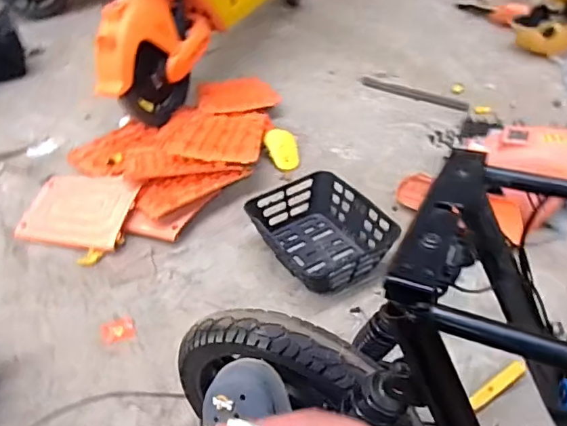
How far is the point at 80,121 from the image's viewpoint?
1.894 metres

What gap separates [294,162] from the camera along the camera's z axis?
159.1 centimetres

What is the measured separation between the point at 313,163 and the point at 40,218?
0.825 m

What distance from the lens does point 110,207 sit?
4.594 ft

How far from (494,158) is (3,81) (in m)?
1.927

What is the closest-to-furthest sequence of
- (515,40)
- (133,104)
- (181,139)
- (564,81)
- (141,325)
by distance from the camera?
(141,325) < (181,139) < (133,104) < (564,81) < (515,40)

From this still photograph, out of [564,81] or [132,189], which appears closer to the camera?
[132,189]

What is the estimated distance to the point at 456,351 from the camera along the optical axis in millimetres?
1025

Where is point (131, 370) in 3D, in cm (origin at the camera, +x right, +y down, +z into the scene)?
(-32.1, 33.1, 102.8)

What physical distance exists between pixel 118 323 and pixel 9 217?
0.563 metres

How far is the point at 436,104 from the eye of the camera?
180.8cm

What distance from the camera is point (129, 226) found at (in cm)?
135.2

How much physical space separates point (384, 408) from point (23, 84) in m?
2.159

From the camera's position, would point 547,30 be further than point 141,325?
Yes

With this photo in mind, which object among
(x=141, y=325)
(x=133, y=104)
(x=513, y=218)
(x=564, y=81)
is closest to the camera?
(x=141, y=325)

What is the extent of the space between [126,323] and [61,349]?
153 millimetres

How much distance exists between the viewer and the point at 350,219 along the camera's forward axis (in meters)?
1.333

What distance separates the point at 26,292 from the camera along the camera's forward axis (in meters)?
1.247

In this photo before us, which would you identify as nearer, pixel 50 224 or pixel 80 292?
pixel 80 292

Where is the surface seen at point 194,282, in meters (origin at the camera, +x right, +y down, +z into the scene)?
(-0.221, 0.173, 1.234)

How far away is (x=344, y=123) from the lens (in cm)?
176.4

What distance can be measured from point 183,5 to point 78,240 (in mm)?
855

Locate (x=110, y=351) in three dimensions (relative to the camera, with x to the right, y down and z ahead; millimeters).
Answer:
(-380, 303, 1068)
